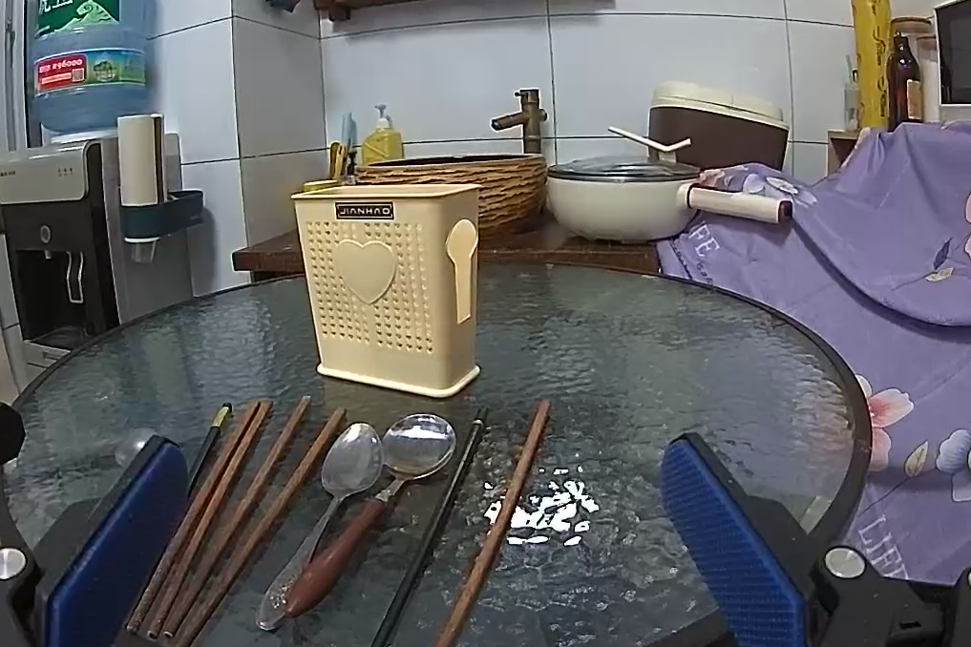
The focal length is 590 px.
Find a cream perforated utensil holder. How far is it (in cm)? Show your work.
Location: (391, 303)
Edges: (308, 291), (476, 290)
Span in the image = √((476 − 308)² + (291 − 290)²) = 168 px
Actual span ≈ 13.8 cm
Depth = focal length × actual span ÷ span in the image = 590 × 13.8 ÷ 168 = 48.5 cm
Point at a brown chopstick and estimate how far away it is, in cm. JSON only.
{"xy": [540, 416], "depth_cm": 38.8}
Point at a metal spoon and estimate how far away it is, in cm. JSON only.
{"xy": [354, 463], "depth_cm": 32.6}
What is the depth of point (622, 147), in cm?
130.7
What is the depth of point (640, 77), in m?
1.256
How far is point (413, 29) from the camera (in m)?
1.383
